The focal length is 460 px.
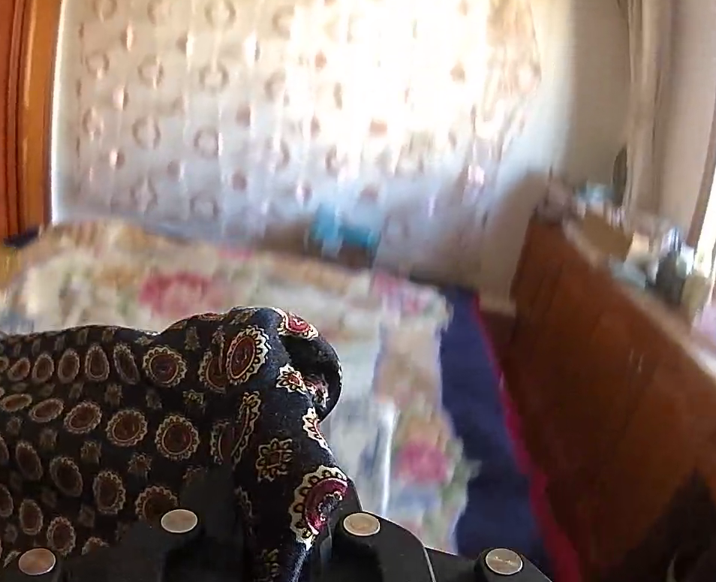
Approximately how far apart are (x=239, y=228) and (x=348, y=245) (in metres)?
0.550

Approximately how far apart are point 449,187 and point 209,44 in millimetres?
1274

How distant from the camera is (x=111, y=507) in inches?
4.56

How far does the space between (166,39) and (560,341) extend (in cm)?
213.3

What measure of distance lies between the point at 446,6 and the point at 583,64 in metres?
0.712

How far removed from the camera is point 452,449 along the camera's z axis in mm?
850

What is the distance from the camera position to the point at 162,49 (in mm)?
1819

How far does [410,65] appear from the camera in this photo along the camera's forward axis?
187.4 centimetres

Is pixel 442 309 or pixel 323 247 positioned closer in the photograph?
pixel 442 309

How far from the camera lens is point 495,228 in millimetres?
2156

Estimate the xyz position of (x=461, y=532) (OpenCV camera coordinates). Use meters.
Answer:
(0.182, 0.379, 0.663)

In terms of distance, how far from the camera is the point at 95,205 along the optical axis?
6.902 ft

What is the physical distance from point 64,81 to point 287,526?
253.9 cm

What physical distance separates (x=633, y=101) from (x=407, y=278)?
4.581ft

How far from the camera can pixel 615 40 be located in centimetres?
178.0

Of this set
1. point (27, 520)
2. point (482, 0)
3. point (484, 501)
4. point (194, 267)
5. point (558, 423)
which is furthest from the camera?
point (482, 0)

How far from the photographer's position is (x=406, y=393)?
39.08 inches

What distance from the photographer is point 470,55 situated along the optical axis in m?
1.843

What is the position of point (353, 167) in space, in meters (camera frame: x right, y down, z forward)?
(-0.007, -0.559, 2.068)

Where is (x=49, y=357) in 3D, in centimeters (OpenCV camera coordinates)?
(-11.1, 2.4, 14.1)

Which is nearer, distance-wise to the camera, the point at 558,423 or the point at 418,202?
the point at 558,423

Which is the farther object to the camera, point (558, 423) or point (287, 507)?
point (558, 423)

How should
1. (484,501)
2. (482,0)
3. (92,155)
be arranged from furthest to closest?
(92,155), (482,0), (484,501)
